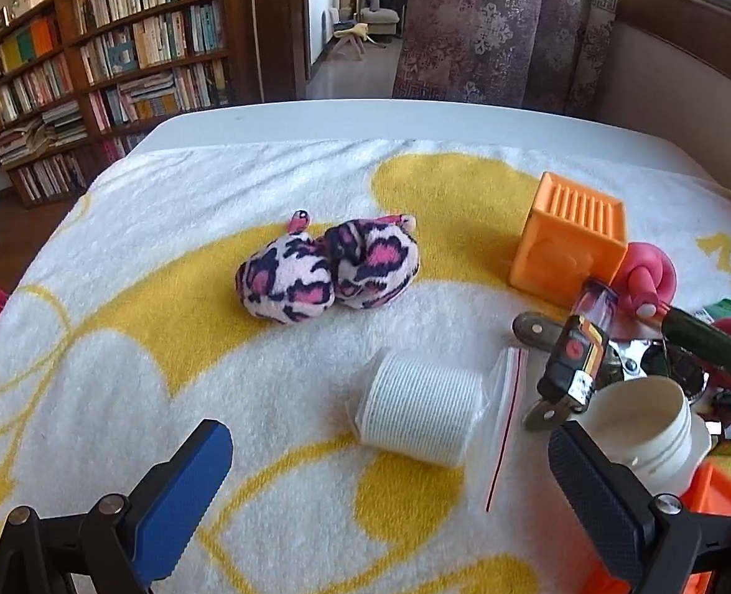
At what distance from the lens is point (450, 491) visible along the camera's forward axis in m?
0.130

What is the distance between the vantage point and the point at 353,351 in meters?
0.176

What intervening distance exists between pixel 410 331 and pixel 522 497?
0.305 ft

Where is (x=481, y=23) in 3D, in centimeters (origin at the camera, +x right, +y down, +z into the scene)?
(18.9, -47.5, 51.3)

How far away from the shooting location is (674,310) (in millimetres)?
151

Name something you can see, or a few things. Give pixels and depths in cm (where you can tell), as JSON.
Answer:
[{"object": "leopard-print plush", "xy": [327, 269], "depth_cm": 16.9}, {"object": "white jar", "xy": [644, 426], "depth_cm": 10.1}, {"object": "white ribbed roll", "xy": [421, 412], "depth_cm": 12.1}, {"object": "clear zip bag", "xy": [498, 420]}]

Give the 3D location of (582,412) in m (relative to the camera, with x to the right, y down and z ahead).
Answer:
(0.084, 0.044, 0.127)

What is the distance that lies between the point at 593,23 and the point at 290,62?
1.198m

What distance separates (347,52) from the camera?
307.1cm

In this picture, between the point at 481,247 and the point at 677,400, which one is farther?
the point at 481,247

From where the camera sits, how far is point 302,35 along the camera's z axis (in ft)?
4.708

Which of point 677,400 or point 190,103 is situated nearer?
point 677,400

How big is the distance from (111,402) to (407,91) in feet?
2.558

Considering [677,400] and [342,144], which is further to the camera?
[342,144]

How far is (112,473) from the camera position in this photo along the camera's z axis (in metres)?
0.129

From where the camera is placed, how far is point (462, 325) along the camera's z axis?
0.608ft

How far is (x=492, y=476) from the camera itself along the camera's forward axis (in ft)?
0.435

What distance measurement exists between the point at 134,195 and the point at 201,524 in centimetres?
27.5
